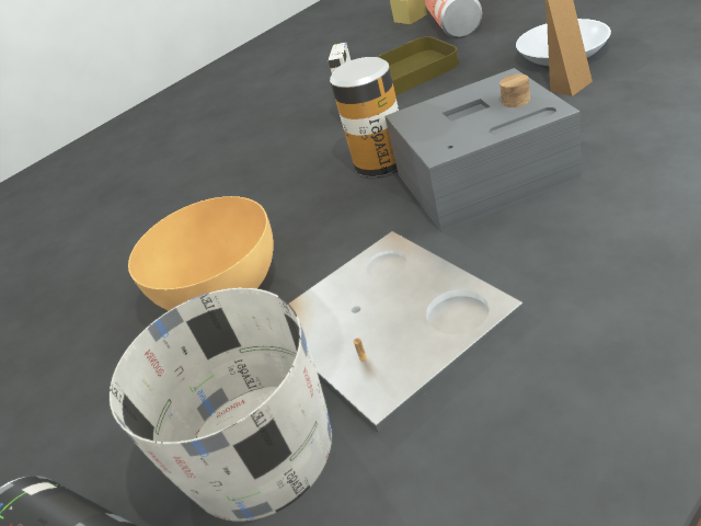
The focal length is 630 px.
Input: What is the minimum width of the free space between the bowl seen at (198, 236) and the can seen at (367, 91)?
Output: 14.8 cm
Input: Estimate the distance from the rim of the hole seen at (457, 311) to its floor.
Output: 0.8 cm
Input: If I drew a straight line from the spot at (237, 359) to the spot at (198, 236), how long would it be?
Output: 20.7 cm
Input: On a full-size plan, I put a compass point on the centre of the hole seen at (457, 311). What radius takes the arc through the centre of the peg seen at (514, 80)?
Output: 23.5 cm
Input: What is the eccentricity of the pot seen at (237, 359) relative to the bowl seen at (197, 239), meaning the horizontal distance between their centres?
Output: 20.6 cm
